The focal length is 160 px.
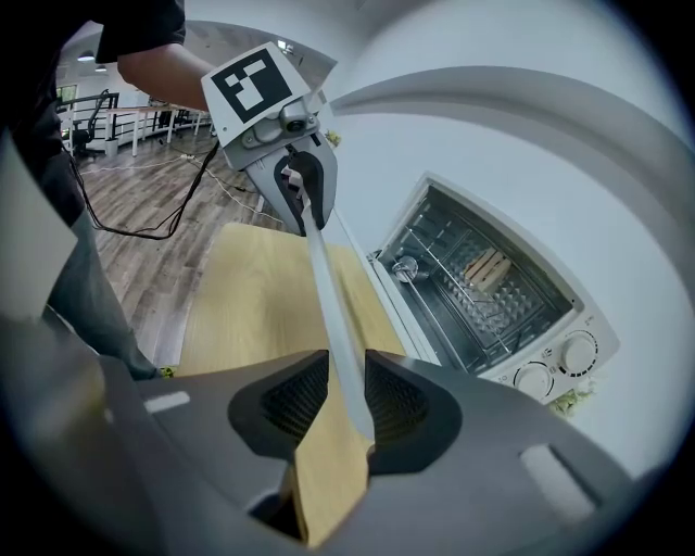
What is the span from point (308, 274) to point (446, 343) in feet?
1.004

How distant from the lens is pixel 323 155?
0.541ft

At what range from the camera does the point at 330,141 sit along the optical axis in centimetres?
147.1

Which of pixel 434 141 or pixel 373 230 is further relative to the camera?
pixel 373 230

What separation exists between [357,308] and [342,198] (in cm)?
110.9

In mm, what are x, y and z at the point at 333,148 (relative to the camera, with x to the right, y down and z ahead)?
(-152, -1361, 1544)

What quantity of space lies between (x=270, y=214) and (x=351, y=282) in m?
1.771

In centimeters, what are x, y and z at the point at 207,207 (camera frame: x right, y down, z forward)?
(-138.0, -64.0, 127.2)

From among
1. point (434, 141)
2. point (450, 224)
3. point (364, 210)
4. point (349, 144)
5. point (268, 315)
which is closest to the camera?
point (268, 315)

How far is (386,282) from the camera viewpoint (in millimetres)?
360

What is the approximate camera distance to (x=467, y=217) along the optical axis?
0.267m

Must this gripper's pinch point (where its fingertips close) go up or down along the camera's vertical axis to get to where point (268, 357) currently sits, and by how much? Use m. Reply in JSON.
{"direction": "down", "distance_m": 0.047}

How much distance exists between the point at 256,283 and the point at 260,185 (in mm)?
147

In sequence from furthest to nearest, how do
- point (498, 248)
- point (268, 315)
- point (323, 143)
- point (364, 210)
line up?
point (364, 210), point (498, 248), point (268, 315), point (323, 143)

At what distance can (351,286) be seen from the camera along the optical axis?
0.339 metres

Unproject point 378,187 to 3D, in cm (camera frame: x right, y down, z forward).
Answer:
(17.2, -48.0, 85.6)

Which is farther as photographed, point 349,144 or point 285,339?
point 349,144

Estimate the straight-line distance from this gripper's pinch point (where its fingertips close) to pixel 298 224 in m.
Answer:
0.145

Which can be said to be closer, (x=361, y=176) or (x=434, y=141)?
(x=434, y=141)

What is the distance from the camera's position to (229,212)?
4.564ft

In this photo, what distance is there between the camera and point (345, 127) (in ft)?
4.624

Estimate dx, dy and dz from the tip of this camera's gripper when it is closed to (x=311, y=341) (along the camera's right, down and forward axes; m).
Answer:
(-0.043, 0.040, 0.104)

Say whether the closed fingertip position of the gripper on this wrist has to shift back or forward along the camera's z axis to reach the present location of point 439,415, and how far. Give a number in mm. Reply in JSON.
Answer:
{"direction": "back", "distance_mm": 69}

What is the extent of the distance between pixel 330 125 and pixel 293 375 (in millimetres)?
2839

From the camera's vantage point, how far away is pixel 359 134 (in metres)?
1.134

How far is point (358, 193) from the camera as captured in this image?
1.021 meters

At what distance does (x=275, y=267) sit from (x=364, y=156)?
1135 mm
